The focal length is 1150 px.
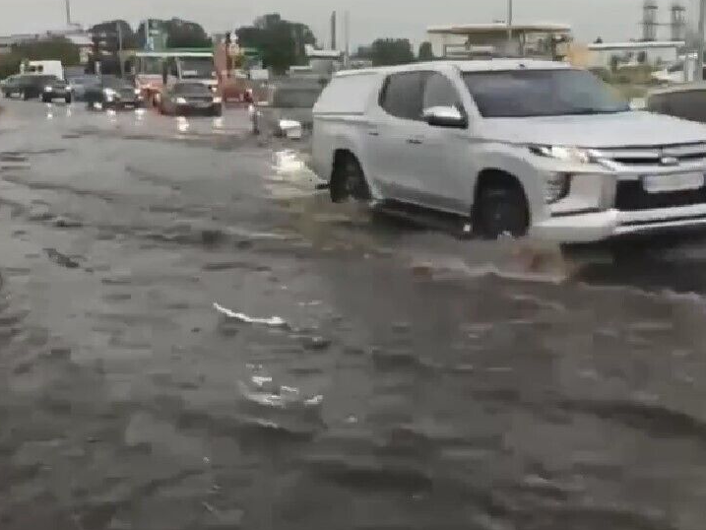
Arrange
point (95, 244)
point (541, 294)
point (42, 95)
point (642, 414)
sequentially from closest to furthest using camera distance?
1. point (642, 414)
2. point (541, 294)
3. point (95, 244)
4. point (42, 95)

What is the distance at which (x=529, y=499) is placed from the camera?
4.56 meters

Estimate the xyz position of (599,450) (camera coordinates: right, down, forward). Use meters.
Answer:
(1.10, 0.83, 5.10)

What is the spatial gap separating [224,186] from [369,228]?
565 cm

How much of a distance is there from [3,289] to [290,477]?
5.21 metres

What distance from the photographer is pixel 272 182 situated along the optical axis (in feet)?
57.2

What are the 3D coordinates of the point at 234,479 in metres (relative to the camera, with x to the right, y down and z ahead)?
(-0.50, 0.91, 4.90)

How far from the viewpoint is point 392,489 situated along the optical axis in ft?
15.6

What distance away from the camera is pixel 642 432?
17.5ft

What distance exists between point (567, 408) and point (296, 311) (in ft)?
9.54

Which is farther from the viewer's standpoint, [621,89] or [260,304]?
[621,89]

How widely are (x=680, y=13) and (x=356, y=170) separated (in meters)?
54.2

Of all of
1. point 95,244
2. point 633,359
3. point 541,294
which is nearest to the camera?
point 633,359

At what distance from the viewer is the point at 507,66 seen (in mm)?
10714

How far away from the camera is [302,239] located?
11503 millimetres

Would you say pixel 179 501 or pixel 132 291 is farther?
pixel 132 291

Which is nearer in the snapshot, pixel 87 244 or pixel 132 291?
pixel 132 291

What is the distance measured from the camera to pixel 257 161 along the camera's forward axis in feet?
71.4

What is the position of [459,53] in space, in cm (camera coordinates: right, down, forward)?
(261, -517, 2808)

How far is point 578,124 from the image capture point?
30.3ft

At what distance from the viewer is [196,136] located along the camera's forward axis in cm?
3037

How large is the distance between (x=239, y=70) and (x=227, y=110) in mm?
22119

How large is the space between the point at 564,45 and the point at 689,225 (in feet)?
112
